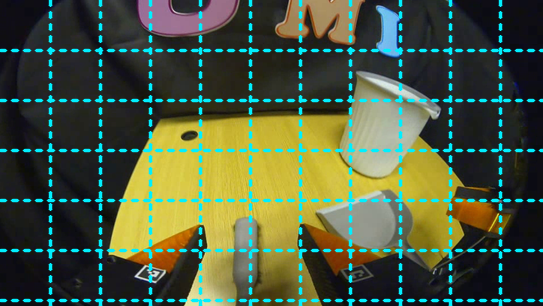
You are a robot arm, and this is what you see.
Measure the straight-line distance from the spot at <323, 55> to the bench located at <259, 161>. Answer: approx. 0.351 metres
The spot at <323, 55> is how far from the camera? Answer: approx. 0.406 metres
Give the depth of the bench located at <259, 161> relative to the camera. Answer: approx. 0.374 metres
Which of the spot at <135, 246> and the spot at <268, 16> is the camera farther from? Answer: the spot at <268, 16>
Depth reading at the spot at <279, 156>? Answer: approx. 0.391 metres
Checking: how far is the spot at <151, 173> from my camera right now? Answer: approx. 0.320 metres
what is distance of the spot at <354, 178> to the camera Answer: approx. 0.351 metres
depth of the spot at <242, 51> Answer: approx. 0.363 metres
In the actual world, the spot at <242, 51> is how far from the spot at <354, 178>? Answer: approx. 0.404 metres
